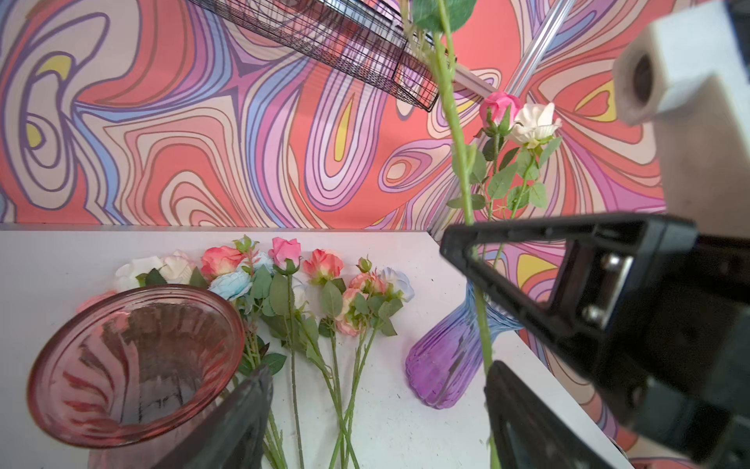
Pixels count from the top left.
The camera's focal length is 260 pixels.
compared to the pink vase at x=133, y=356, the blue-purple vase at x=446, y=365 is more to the right in this shot.
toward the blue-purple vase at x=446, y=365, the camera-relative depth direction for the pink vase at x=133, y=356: farther
